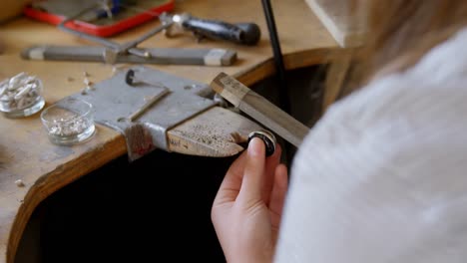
Query: What depth does the camera see the small glass dish located at column 69, row 122 at?
Result: about 1074 mm
Query: What's the distance to the spot at pixel column 311, row 181 from the camera position?
Result: about 719 mm
Query: Which has the lower depth value, the spot at pixel column 171, row 61 or the spot at pixel column 435, row 37?
Result: the spot at pixel column 435, row 37
Query: Need depth of the spot at pixel column 56, row 179 from the camera.
Result: about 1017 mm
Query: How far apart, point to point, are the small glass dish located at column 69, row 122 and the spot at pixel column 435, row 37?
Result: about 507 mm
